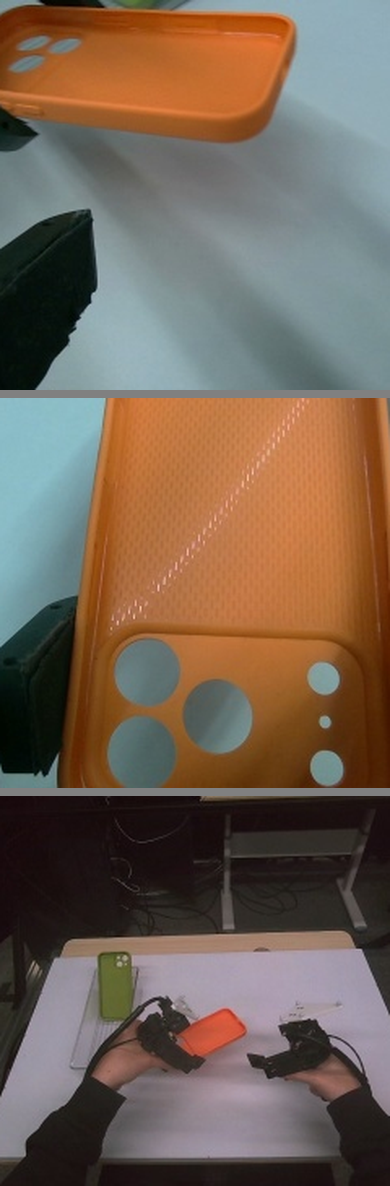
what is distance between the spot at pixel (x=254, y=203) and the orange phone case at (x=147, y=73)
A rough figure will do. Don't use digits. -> Nine centimetres
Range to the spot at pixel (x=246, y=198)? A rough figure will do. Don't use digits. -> Twenty centimetres
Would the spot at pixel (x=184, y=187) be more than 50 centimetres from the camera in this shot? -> No
